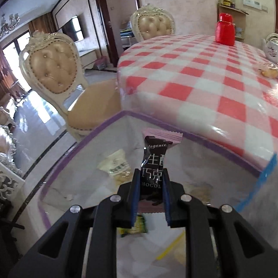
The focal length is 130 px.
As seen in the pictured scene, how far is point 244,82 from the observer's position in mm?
246

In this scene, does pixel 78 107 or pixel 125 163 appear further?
pixel 78 107

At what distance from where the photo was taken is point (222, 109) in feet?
0.63

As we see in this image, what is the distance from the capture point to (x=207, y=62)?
33.8 cm

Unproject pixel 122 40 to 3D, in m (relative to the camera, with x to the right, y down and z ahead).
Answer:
(-0.466, -2.415, 2.611)

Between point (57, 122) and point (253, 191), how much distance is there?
206.9cm

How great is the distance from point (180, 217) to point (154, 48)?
62.8 cm

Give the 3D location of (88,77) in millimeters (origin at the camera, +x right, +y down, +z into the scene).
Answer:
(-1091, -1300, 2485)

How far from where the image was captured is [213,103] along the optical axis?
0.20 meters

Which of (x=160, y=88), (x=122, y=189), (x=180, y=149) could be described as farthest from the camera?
(x=160, y=88)

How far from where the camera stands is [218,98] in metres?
0.21

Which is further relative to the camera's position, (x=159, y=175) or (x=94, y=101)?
(x=94, y=101)

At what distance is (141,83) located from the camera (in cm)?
28.2

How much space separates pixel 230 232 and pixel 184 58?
46.4cm

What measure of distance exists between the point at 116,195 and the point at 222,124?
179 mm

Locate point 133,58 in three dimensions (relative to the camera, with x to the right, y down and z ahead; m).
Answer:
(-0.028, -0.298, 0.431)

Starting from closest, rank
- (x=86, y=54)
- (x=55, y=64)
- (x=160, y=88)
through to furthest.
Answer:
1. (x=160, y=88)
2. (x=55, y=64)
3. (x=86, y=54)

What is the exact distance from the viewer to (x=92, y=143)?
23.9 cm

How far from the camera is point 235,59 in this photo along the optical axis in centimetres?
36.2

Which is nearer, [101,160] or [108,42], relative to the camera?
[101,160]

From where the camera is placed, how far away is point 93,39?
224.2 cm

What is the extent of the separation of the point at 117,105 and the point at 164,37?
0.58 m

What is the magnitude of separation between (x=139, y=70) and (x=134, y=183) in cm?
32.8
